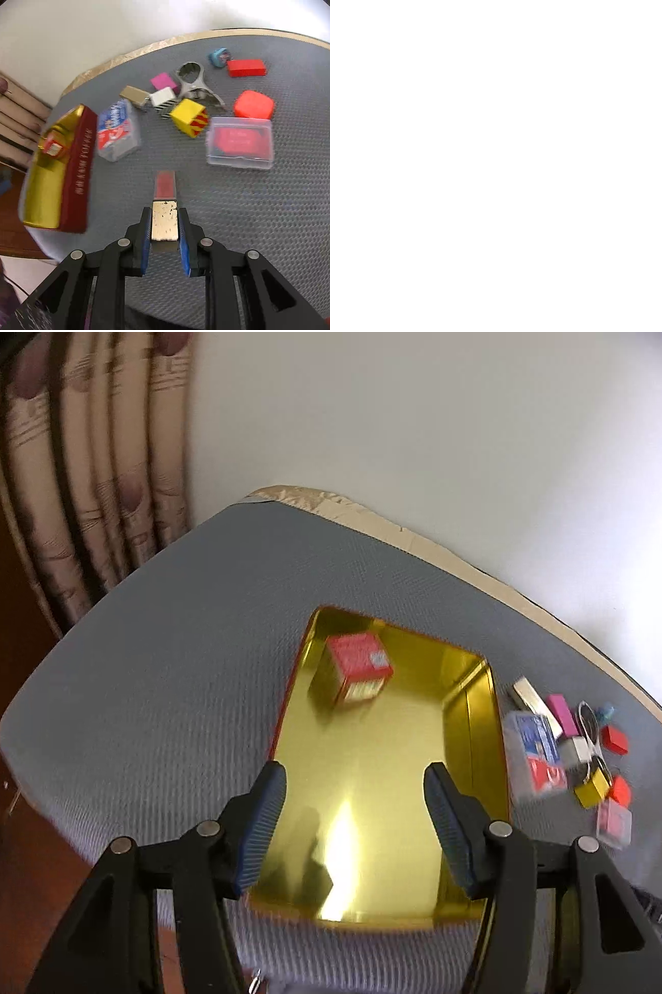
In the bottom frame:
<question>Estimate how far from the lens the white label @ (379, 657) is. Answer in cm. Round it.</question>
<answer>26 cm</answer>
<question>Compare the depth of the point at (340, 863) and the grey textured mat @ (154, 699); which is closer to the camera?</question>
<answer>the point at (340, 863)</answer>
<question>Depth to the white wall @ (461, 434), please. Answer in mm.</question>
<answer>366 mm</answer>
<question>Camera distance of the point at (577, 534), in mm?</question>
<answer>382 mm</answer>
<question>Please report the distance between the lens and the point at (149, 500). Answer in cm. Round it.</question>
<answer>54 cm</answer>
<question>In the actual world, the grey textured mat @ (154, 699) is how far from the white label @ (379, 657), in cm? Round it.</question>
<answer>20 cm</answer>
